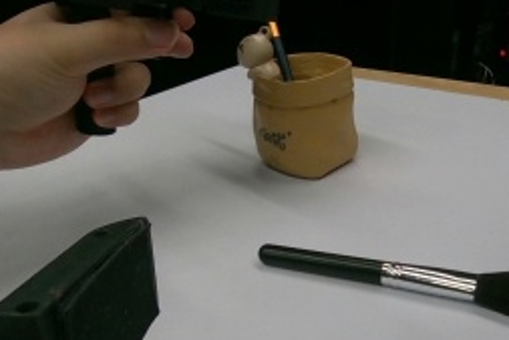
* **measured depth of the brush @ (x=499, y=290) (millimetres):** 197
* **the tan cup @ (x=306, y=139)–the brush @ (x=499, y=290) distance (millimetres):** 174
* **breadth of the tan cup @ (x=306, y=139) (millimetres):** 75
